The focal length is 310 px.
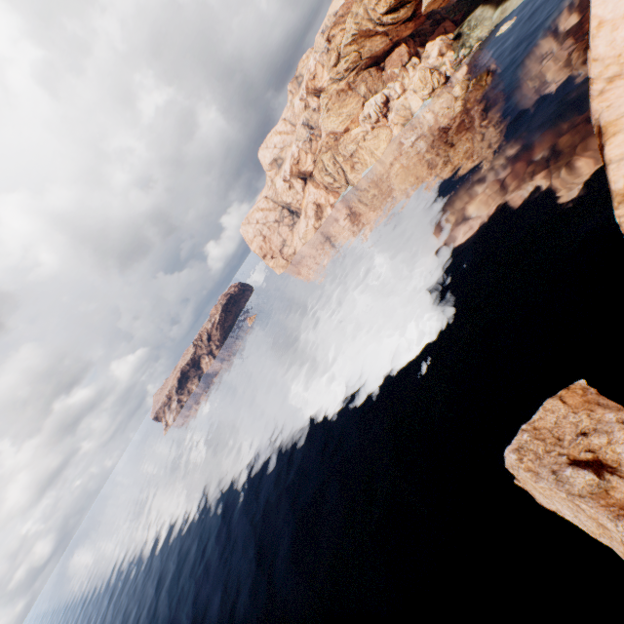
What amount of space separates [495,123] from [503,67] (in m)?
21.4

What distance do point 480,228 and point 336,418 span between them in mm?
33652

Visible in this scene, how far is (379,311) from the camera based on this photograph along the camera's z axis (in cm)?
5306

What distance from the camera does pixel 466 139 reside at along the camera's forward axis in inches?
2394

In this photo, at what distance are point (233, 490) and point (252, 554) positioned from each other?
18550 mm

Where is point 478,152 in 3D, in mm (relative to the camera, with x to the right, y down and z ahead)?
(28972, -27782, 54375)

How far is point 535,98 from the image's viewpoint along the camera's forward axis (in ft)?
159

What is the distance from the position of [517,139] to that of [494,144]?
16.1 ft

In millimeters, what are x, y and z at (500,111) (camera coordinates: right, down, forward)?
(33636, -35722, 55625)

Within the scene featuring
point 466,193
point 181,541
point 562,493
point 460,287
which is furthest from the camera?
point 181,541

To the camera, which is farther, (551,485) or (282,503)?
(282,503)

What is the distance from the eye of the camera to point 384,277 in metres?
58.3

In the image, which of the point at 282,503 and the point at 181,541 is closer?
the point at 282,503

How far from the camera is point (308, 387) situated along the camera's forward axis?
197 feet

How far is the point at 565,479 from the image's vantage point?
1936 cm

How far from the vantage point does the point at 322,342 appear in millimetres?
65938

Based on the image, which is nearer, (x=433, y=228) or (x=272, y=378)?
(x=433, y=228)

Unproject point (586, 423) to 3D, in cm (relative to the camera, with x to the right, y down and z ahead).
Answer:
(1828, 744, 2078)

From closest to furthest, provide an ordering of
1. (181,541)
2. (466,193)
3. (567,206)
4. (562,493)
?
(562,493)
(567,206)
(466,193)
(181,541)

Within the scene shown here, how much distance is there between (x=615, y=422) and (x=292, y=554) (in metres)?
36.8

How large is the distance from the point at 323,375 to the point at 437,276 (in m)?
26.4

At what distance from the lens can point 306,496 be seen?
1674 inches

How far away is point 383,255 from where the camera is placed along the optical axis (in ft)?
209
